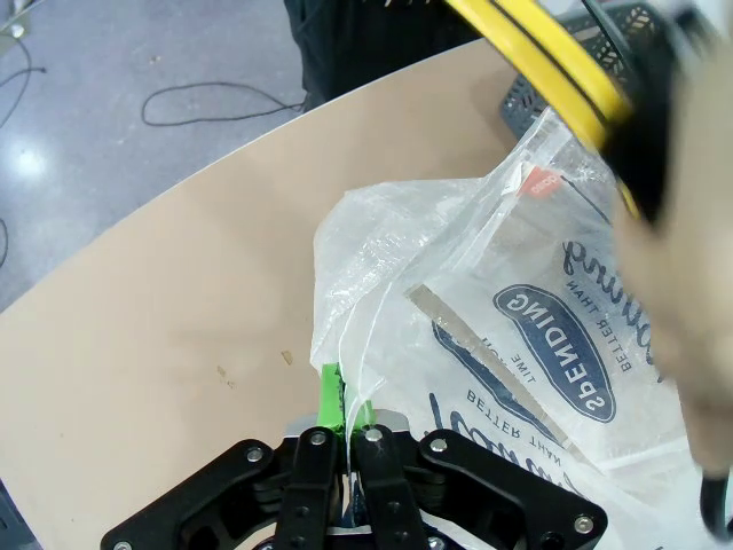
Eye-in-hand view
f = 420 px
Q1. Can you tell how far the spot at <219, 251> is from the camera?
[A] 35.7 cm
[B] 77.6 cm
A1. [A]

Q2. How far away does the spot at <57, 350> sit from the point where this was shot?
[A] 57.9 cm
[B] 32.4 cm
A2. [B]

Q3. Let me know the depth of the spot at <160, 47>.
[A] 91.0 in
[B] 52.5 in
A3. [B]

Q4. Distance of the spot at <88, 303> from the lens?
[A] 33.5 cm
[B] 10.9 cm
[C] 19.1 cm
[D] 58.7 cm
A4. [A]

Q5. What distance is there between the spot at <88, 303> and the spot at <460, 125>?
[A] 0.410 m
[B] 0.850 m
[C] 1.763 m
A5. [A]

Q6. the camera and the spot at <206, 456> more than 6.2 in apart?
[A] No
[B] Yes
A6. [B]

